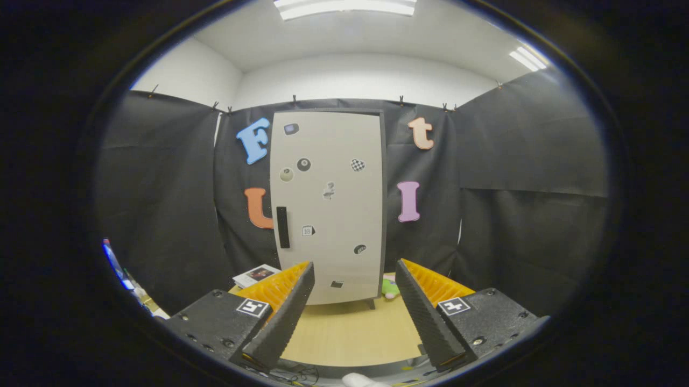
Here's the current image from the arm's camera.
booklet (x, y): (257, 274)
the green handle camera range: green handle not visible
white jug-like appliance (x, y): can't see any white jug-like appliance
